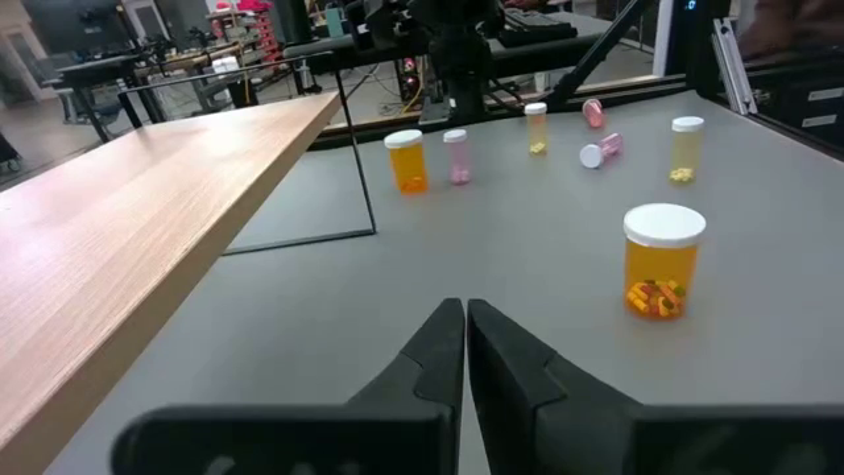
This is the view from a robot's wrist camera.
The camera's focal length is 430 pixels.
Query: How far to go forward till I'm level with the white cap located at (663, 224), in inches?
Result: 8.8 inches or so.
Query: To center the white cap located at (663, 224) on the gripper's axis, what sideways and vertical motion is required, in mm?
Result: Go 177 millimeters right and 47 millimeters down.
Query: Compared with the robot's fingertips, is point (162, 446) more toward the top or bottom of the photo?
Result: Point (162, 446) is closer to the bottom edge than the robot's fingertips.
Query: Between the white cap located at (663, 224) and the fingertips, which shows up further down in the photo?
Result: In the photo, the fingertips appear further down.
